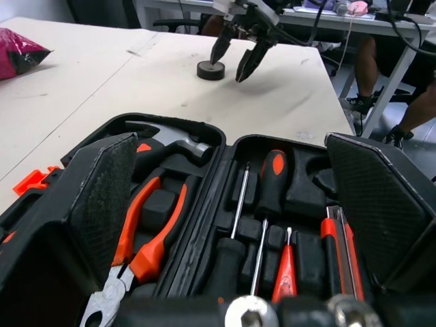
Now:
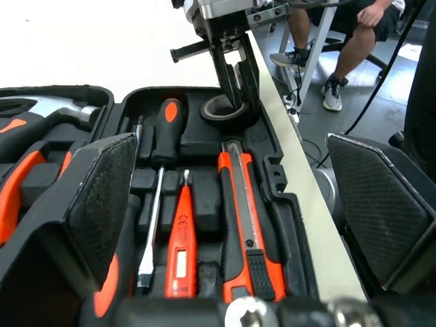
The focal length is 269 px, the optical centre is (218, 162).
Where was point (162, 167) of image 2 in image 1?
[266, 220]
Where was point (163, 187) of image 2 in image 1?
[267, 241]
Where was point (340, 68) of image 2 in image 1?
[407, 121]
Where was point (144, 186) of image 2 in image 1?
[250, 235]
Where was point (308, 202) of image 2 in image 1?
hidden
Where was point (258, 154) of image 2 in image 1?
hidden
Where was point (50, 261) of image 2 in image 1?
on the gripper
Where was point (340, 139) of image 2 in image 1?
on the gripper
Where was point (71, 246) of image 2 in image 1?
on the gripper
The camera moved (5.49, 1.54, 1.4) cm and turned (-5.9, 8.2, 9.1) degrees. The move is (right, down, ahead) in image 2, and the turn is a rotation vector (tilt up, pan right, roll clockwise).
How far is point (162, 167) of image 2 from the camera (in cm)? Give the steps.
Same point in image 1: (266, 220)
Lens distortion: small
Without the rotation = (266, 220) rotated by (5.9, -8.2, -9.1) degrees = (233, 186)
Shift in x = 233 - 162 = 71 px
Pixels from centre = 233 - 218 = 15 px
Depth = (focal length · move right - pixels from centre · move ahead) / shift = (269 · 5.49 - 15 · 1.4) / 71 = (1476.81 - 21) / 71 = 1455.81 / 71 = 20.5 cm
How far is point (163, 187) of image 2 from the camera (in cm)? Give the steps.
Same point in image 1: (267, 241)
Lens distortion: small
Without the rotation = (267, 241) rotated by (5.9, -8.2, -9.1) degrees = (237, 205)
Shift in x = 237 - 163 = 74 px
Pixels from centre = 237 - 218 = 19 px
Depth = (focal length · move right - pixels from centre · move ahead) / shift = (269 · 5.49 - 19 · 1.4) / 74 = (1476.81 - 26.6) / 74 = 1450.21 / 74 = 19.6 cm
